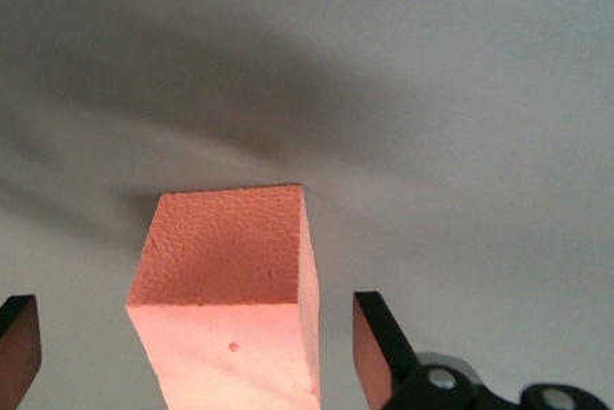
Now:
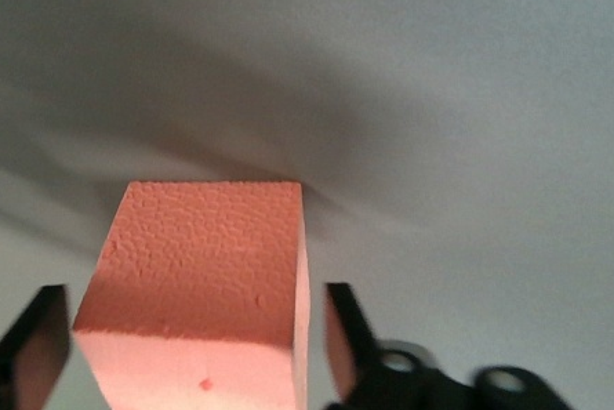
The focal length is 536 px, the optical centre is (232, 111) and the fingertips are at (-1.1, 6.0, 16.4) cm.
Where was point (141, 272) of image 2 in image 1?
[176, 260]
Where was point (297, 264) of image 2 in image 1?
[301, 246]
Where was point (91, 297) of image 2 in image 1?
[137, 281]
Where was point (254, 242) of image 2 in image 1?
[266, 232]
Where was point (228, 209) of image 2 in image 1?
[243, 209]
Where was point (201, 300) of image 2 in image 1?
[225, 276]
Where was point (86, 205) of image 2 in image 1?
[127, 215]
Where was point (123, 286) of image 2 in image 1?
[163, 271]
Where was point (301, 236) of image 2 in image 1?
[304, 226]
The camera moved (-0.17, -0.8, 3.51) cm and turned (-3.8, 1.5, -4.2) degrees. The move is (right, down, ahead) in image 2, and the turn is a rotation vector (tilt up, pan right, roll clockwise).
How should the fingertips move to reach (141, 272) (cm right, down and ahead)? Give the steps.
Match in image 1: (176, 260)
Lens distortion: small
Corrected for the turn = (176, 260) rotated by (3.8, -1.5, 4.2) degrees = (153, 218)
Disparity in y = 218 - 272 = -54 px
Pixels from centre = 218 - 111 = 107 px
Depth = (focal length * move down - pixels from centre * move ahead) / disparity = (536 * (-0.8) - 107 * 3.51) / (-54) = (-428.8 - 375.57) / (-54) = -804.37 / (-54) = 14.9 cm
Right of the camera = (x - centre x) * depth / focal length = (141 - 232) * 14.9 / 536 = -2.5 cm
Down from the camera = (y - centre y) * depth / focal length = (272 - 111) * 14.9 / 536 = 4.5 cm
From the fingertips = (right, down, depth) - fingertips = (-2.5, 4.5, 14.9) - (-1.1, 6.0, 16.4) = (-1.4, -1.5, -1.5) cm
Between the fingers? maybe
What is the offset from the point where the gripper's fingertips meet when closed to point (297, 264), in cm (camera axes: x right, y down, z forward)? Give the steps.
Match in image 1: (301, 246)
Lens distortion: small
Corrected for the turn = (301, 246) rotated by (3.8, -1.5, 4.2) degrees = (277, 213)
Disparity in y = 213 - 264 = -51 px
Pixels from centre = 213 - 111 = 102 px
Depth = (focal length * move down - pixels from centre * move ahead) / disparity = (536 * (-0.8) - 102 * 3.51) / (-51) = (-428.8 - 358.02) / (-51) = -786.82 / (-51) = 15.4 cm
Right of the camera = (x - centre x) * depth / focal length = (297 - 232) * 15.4 / 536 = 1.9 cm
Down from the camera = (y - centre y) * depth / focal length = (264 - 111) * 15.4 / 536 = 4.4 cm
From the fingertips = (right, down, depth) - fingertips = (1.9, 4.4, 15.4) - (-1.1, 6.0, 16.4) = (3.0, -1.6, -1.0) cm
Between the fingers? maybe
